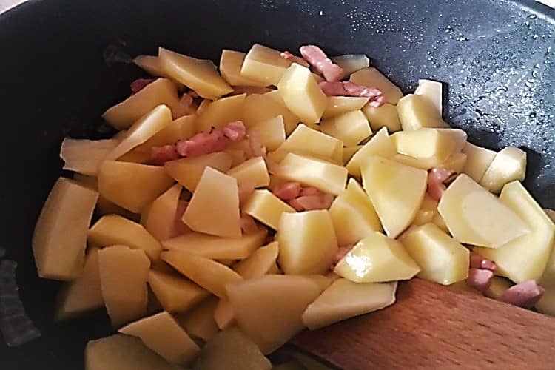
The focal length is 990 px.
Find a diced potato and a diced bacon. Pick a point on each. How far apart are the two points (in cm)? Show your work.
Diced potato: at (217, 245), depth ≈ 40.7 cm
Diced bacon: at (322, 63), depth ≈ 45.9 cm
Difference in the image plane ≈ 9.3 cm
Depth difference = 45.9 − 40.7 = 5.2 cm
Distance = √(difference in the image plane² + depth difference²) = √(9.3² + 5.2²) = 10.7 cm
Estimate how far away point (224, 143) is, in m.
0.436
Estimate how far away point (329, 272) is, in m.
0.415
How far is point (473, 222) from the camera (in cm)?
41.8
